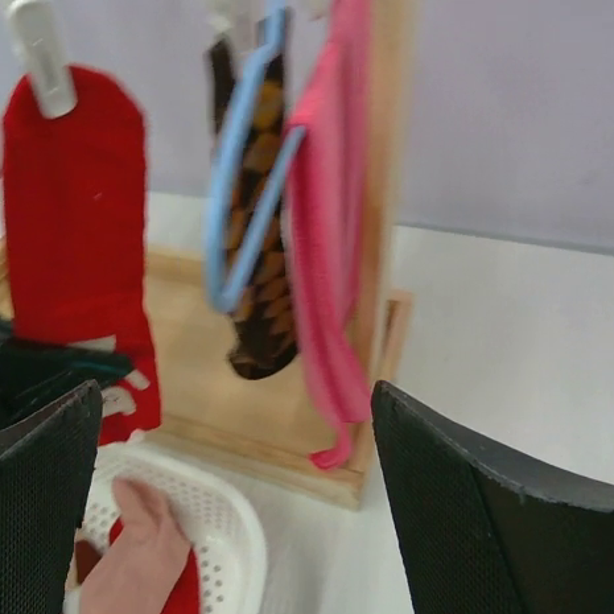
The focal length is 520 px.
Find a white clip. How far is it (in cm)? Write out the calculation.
Position in the image: (48, 82)
Opposite edges: (23, 60), (62, 48)
Size in pixels = √((62 - 23)² + (60 - 48)²) = 41 px
Physical size ≈ 1.6 cm
Distance = focal length × physical size / size in pixels = 520 × 1.6 / 41 = 20.3 cm
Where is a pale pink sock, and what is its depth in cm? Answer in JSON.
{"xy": [127, 590], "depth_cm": 42.0}
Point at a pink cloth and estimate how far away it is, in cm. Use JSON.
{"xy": [326, 172], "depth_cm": 24.2}
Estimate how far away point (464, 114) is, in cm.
59.9
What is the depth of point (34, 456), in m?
0.099
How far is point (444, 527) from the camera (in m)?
0.093
